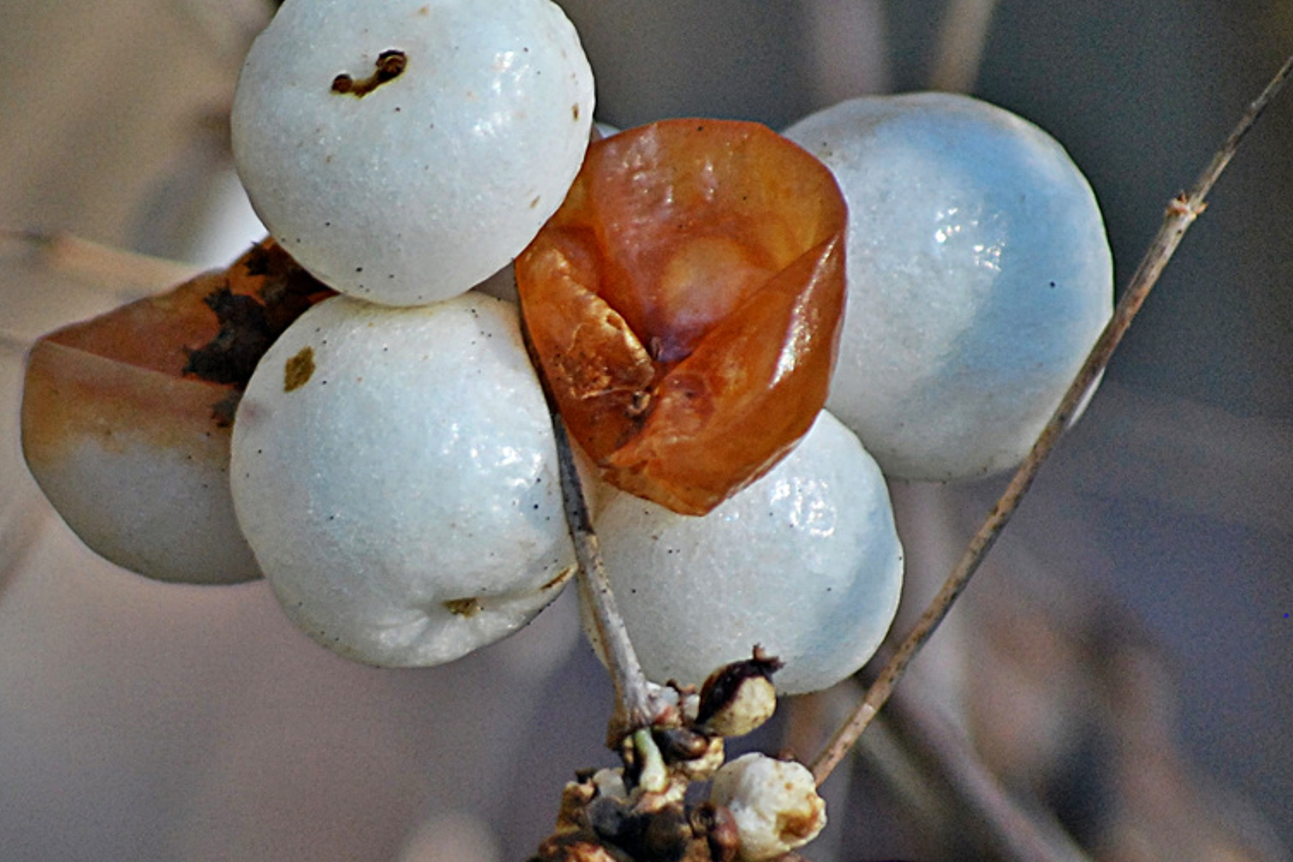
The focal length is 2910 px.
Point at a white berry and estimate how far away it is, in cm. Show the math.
Location: (959, 280)
Edges: (945, 97), (972, 474)
Apparent size = √((972 - 945)² + (474 - 97)²) = 378 px
Actual size ≈ 1.2 cm
Depth = focal length · actual size / apparent size = 2910 · 1.2 / 378 = 9.2 cm
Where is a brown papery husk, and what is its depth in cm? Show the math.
Location: (689, 304)
Edges: (656, 502), (720, 122)
Apparent size = √((720 - 656)² + (502 - 122)²) = 385 px
Actual size ≈ 1.1 cm
Depth = focal length · actual size / apparent size = 2910 · 1.1 / 385 = 8.3 cm
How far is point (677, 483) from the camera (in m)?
0.084
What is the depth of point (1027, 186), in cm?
9.0
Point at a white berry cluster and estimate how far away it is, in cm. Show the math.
Location: (615, 330)
Edges: (33, 363), (1104, 313)
Apparent size = √((1104 - 33)² + (363 - 313)²) = 1072 px
Actual size ≈ 3.2 cm
Depth = focal length · actual size / apparent size = 2910 · 3.2 / 1072 = 8.7 cm
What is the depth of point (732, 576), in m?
0.086
